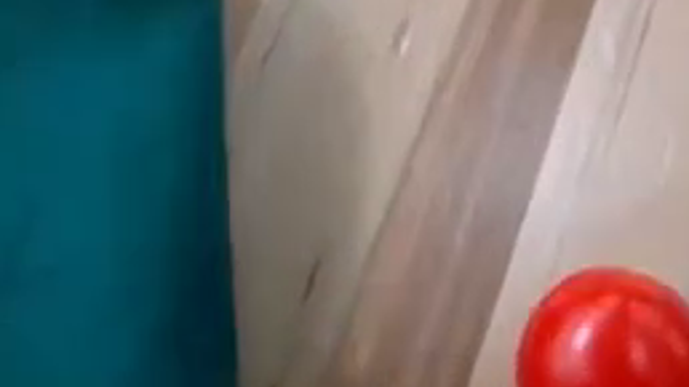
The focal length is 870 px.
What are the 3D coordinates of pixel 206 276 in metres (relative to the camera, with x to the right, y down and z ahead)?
(-0.016, 0.010, 0.106)

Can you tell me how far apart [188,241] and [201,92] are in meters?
0.02

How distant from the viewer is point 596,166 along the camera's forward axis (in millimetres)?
118

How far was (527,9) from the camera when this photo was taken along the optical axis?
0.411 feet

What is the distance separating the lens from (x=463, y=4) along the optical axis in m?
0.13

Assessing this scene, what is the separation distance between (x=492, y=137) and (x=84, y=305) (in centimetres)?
5.6

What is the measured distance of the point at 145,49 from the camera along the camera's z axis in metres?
0.11

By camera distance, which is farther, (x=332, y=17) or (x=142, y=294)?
(x=332, y=17)

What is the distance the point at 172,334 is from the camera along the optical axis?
0.10m

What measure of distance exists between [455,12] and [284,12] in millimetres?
24

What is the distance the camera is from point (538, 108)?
121 mm

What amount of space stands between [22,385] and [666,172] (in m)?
0.09

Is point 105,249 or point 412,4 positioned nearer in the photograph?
point 105,249

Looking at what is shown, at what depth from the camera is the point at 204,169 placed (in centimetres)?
10.8

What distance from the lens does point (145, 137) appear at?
0.11m

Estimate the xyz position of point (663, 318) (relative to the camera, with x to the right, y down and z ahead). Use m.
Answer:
(0.038, 0.015, 0.098)

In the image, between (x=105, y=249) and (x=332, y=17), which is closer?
(x=105, y=249)

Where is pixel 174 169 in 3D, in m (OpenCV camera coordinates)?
(-0.019, -0.002, 0.108)

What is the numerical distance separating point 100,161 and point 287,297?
0.03 meters

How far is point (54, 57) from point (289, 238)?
3.5 cm

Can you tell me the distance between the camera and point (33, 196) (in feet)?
0.35
